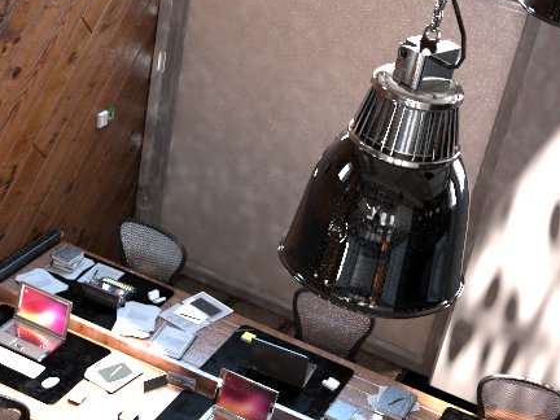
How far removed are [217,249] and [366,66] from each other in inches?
82.7

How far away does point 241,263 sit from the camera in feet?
30.7

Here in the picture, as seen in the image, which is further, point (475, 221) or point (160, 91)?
point (160, 91)

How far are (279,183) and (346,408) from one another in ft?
7.90

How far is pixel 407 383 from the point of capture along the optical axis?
8828mm

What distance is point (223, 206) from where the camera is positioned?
923 cm

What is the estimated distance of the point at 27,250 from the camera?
316 inches

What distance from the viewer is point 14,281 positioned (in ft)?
25.5

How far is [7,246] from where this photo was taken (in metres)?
7.87

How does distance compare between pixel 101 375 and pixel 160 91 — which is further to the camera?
pixel 160 91

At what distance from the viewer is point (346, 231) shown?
8.29 ft

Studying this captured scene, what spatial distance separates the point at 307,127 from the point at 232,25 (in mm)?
921

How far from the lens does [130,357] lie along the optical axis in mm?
7270

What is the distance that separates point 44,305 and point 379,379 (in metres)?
2.22

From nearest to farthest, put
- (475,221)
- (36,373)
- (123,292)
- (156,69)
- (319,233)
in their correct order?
(319,233) → (36,373) → (123,292) → (475,221) → (156,69)

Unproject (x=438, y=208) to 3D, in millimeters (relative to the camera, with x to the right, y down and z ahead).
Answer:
(347, -4, 2511)

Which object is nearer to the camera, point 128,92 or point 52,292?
point 52,292

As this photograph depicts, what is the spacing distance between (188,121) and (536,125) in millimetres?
2838

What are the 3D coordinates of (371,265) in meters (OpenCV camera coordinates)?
(0.20, 0.12, 2.52)

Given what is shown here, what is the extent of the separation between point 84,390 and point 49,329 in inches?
25.4

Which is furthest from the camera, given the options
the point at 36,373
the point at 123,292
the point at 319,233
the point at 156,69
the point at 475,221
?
the point at 156,69

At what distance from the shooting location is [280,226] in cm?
906

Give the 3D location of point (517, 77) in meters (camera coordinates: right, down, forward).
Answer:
(1.58, -0.88, 7.73)
